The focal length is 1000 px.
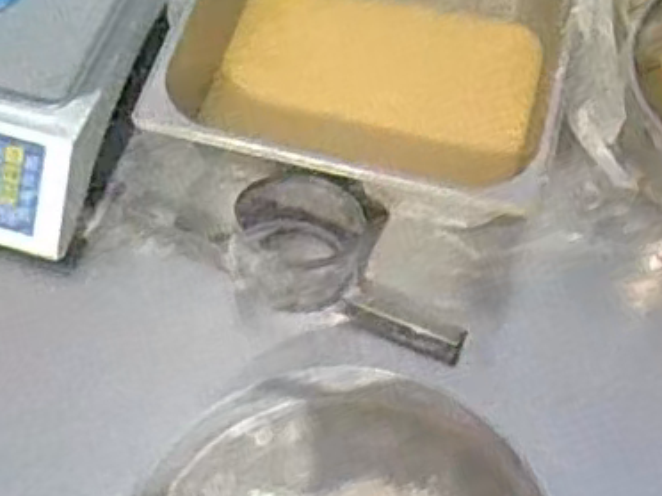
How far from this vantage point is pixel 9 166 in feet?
2.616

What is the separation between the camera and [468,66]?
859mm

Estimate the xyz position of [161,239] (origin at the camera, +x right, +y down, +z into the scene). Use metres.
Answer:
(-0.145, -0.008, 0.850)

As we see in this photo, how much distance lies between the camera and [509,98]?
865 mm

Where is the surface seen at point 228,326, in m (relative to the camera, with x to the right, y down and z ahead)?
(-0.087, 0.066, 0.844)

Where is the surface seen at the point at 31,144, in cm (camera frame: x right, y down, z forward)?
(-23.8, -8.2, 78.9)

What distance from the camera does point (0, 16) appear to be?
0.826 m

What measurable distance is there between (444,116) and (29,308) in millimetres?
392

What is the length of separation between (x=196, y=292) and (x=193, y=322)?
0.085ft

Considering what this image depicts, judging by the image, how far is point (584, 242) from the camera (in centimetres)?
85.7

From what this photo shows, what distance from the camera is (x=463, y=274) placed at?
838mm

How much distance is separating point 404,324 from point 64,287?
28.8 cm

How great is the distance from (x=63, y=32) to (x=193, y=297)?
9.52 inches

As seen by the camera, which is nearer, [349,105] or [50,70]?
[50,70]

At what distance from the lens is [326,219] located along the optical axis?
0.807 metres

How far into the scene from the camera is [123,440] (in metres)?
0.794

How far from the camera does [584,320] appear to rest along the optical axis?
0.857 m

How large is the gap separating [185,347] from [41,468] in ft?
0.486

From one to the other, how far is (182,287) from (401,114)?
0.800 feet
